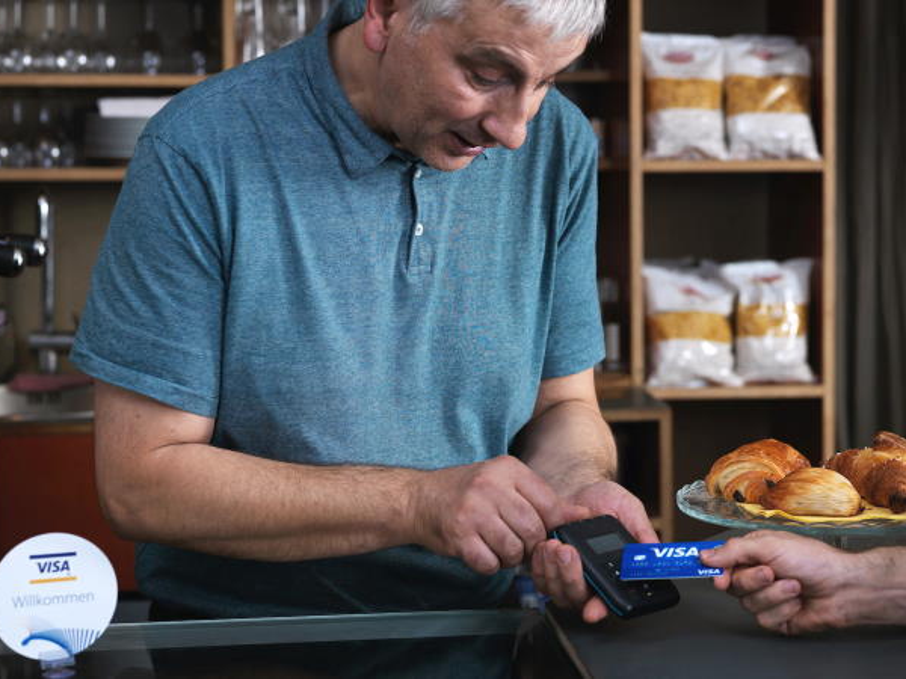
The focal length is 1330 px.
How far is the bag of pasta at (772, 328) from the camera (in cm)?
328.5
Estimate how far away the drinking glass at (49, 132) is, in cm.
321.5
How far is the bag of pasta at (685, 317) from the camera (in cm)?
326.0
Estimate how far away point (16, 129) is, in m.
3.223
